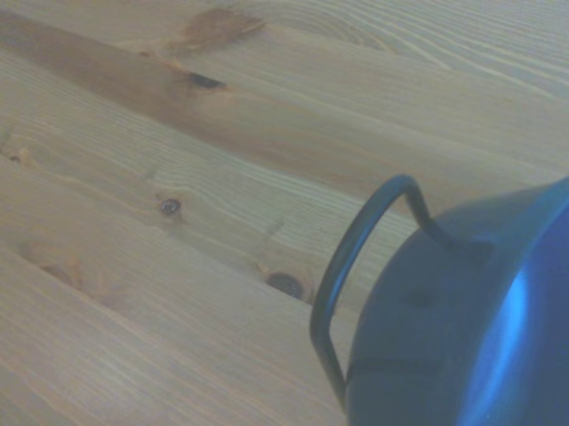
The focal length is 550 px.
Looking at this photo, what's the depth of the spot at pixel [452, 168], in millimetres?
259 mm
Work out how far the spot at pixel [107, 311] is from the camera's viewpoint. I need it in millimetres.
278 mm
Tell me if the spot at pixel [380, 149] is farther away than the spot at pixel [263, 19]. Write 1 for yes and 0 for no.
0
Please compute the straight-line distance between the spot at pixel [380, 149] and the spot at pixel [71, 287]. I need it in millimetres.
175 mm
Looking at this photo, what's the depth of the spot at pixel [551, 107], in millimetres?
258 mm
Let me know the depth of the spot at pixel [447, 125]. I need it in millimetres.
268 mm
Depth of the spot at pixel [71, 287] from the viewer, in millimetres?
288 mm
